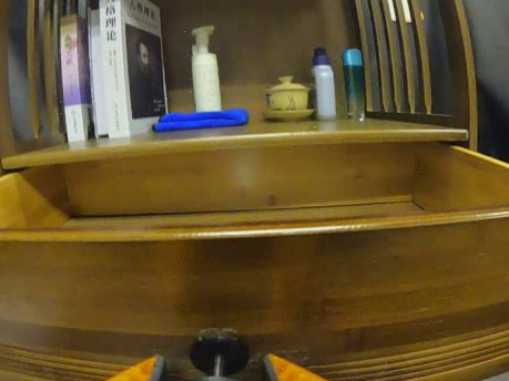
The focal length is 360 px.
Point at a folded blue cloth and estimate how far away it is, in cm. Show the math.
Pixel: (202, 120)
Edge pixels: (156, 123), (249, 116)
Size in pixels = √((249 - 156)² + (123 - 116)²) = 93 px
Real size ≈ 14.4 cm
Depth = focal length · real size / size in pixels = 360 · 14.4 / 93 = 55.7 cm
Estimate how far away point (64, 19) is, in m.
0.467
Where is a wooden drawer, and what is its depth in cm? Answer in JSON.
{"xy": [246, 282], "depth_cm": 13.7}
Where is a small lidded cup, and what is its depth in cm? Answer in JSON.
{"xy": [287, 96], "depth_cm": 54.0}
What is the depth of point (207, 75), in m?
0.555
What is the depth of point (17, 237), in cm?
13.9
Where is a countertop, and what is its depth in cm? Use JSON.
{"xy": [401, 131], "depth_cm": 33.5}
